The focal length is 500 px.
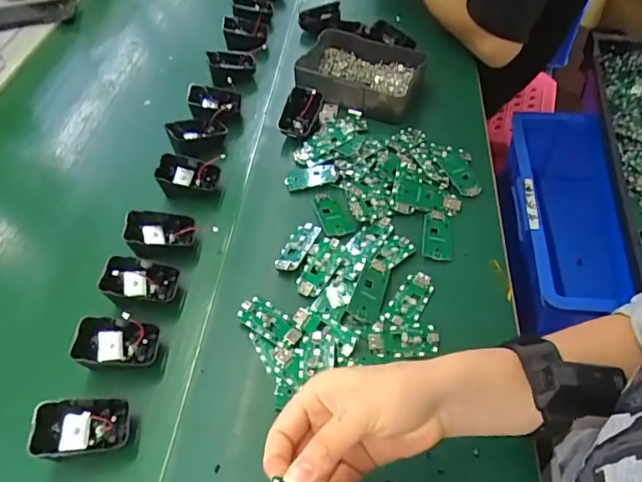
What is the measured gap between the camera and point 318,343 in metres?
0.45

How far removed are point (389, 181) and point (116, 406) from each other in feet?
1.18

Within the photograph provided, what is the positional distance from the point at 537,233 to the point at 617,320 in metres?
0.30

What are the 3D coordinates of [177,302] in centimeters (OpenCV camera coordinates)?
(-14.4, 6.2, 51.2)

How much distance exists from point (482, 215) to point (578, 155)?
16.67 inches

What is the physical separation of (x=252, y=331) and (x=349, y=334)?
9.0cm

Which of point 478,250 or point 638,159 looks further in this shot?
point 638,159

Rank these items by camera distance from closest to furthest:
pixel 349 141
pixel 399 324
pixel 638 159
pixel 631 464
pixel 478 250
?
pixel 631 464 < pixel 399 324 < pixel 478 250 < pixel 349 141 < pixel 638 159

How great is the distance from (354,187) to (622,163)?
0.40 m

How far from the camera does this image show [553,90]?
1092mm

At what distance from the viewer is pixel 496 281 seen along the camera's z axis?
50.7 cm

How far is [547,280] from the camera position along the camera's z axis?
0.63 m

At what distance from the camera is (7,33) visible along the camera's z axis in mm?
945

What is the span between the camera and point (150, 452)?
16.83 inches

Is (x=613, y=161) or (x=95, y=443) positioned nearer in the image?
(x=95, y=443)

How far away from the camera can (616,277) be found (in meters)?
0.91

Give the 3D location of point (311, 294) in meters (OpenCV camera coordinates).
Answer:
(-0.009, 0.052, 0.492)

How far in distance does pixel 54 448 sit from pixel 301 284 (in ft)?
0.79

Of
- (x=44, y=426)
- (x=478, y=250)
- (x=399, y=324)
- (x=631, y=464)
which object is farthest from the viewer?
(x=478, y=250)

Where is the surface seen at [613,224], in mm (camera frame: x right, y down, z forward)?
(547, -30, 901)

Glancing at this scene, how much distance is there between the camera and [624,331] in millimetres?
378

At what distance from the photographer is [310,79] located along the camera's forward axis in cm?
66.4

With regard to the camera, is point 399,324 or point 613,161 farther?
point 613,161
